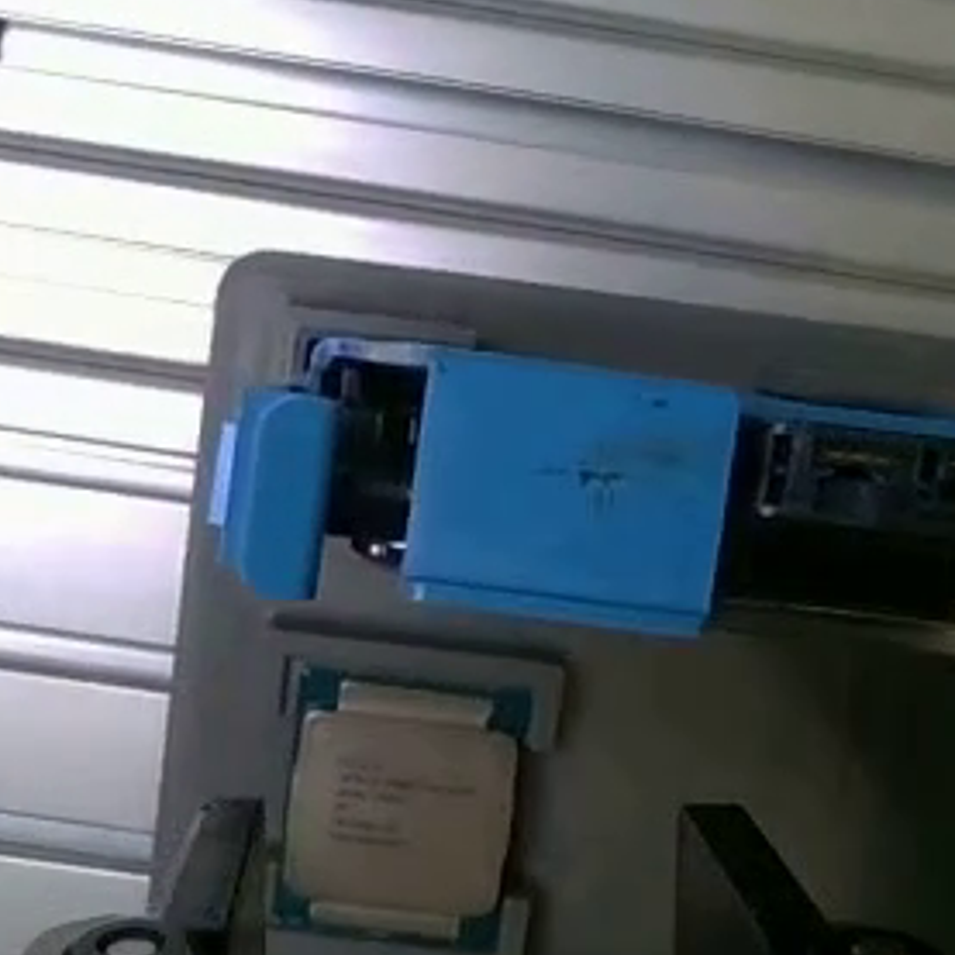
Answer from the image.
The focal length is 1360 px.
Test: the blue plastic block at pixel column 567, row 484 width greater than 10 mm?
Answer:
Yes
